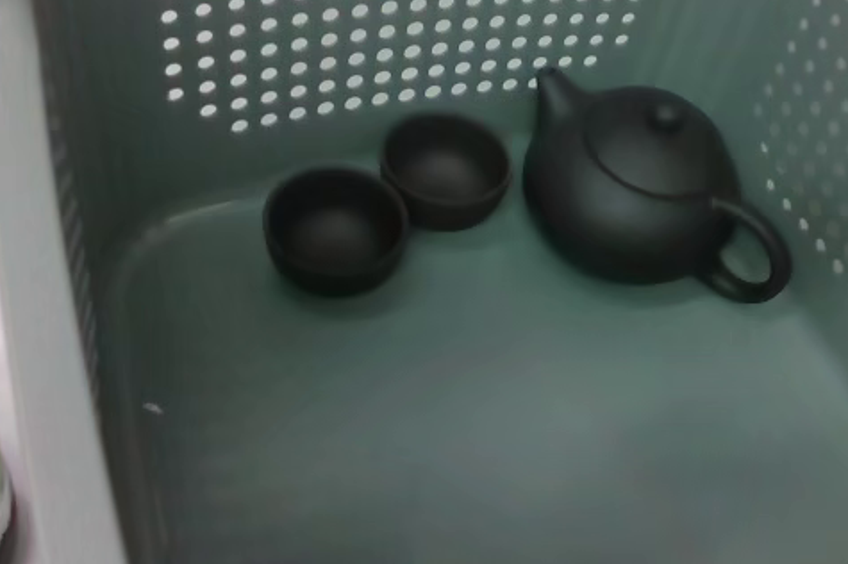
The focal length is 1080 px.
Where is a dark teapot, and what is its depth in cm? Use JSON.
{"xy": [631, 174], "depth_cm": 36.7}
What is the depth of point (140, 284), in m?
0.357
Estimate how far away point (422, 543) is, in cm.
31.9
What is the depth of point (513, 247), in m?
0.399
